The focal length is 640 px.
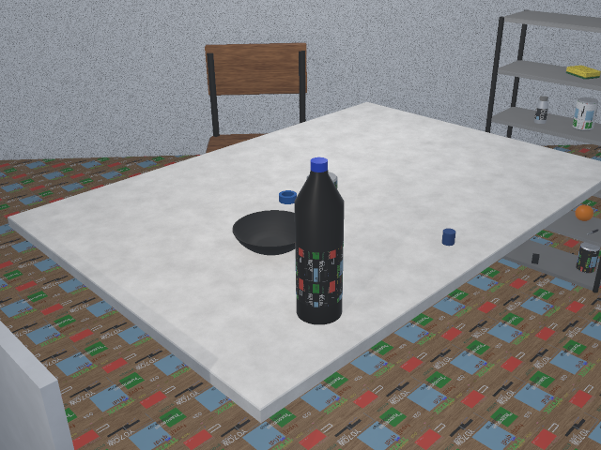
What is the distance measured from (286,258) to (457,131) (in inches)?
39.58

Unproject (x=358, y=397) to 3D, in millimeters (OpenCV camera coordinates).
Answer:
(179, 538, 1990)

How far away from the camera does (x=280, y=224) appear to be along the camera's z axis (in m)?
1.516

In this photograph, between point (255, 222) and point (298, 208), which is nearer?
point (298, 208)

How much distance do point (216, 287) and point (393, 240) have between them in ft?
1.421

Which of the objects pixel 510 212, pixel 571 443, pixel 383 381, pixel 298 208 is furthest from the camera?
pixel 383 381

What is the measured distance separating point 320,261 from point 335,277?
0.052 metres

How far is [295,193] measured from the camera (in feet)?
5.506

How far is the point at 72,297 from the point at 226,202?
3.746 ft

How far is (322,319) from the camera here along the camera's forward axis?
118.8 cm

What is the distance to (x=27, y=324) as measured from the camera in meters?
2.358

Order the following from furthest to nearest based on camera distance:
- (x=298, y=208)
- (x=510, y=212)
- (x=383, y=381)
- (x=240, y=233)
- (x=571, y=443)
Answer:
(x=383, y=381) > (x=571, y=443) > (x=510, y=212) > (x=240, y=233) > (x=298, y=208)

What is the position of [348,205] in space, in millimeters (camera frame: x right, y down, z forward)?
(125, -50, 1652)

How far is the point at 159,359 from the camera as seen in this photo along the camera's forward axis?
7.119ft

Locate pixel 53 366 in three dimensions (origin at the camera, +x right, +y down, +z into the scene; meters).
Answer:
(-0.829, 0.473, 2.147)

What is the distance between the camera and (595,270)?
8.571ft

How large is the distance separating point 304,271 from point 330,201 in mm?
144

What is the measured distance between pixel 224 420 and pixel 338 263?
0.964m

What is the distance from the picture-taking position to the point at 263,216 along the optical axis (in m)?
1.518

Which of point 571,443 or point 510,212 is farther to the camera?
point 571,443

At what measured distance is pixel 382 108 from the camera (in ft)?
7.892

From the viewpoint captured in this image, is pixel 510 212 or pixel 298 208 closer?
pixel 298 208

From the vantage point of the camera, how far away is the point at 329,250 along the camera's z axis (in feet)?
3.691
